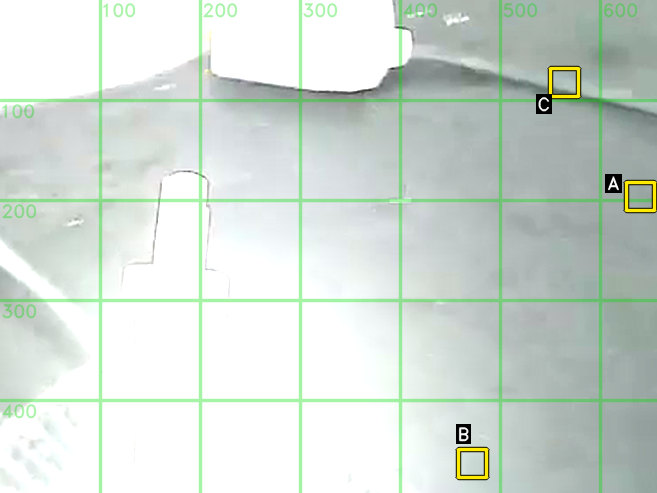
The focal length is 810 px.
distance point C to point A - 4.4 centimeters
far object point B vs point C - point C
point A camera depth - 26.5 centimeters
